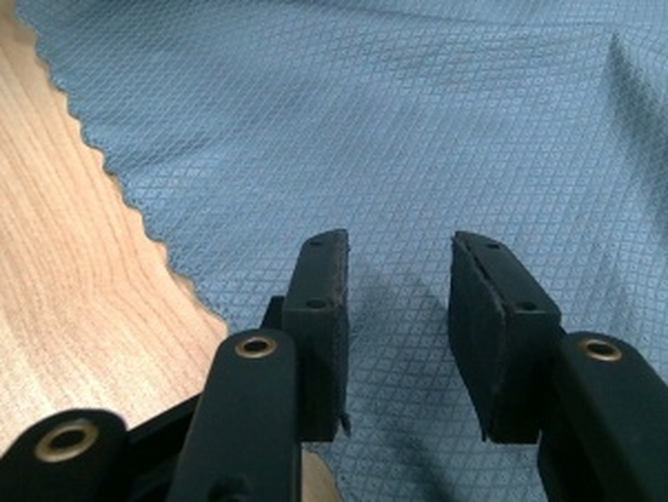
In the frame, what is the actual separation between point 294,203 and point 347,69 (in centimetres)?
5.4

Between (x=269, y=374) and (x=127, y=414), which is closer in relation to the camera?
(x=269, y=374)

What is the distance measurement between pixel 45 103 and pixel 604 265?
0.547 feet

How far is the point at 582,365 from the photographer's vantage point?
6.4cm

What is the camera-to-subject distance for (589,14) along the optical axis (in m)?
0.17

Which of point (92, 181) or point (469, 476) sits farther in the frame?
point (92, 181)

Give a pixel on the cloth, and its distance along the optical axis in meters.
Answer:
(447, 101), 0.147 meters

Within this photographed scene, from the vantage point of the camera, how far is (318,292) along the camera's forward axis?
7.9cm

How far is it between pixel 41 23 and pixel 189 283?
121 mm

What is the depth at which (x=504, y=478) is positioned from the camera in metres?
0.09

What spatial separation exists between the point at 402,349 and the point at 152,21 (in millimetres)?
144

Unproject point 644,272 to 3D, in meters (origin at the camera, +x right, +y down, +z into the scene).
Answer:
(0.078, 0.005, 0.115)

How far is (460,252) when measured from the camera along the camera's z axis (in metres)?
0.09

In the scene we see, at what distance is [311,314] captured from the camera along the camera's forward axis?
0.07 m

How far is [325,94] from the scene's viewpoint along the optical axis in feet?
0.49

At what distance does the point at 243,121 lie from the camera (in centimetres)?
14.5

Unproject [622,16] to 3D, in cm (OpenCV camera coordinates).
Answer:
(10.3, -8.4, 16.7)
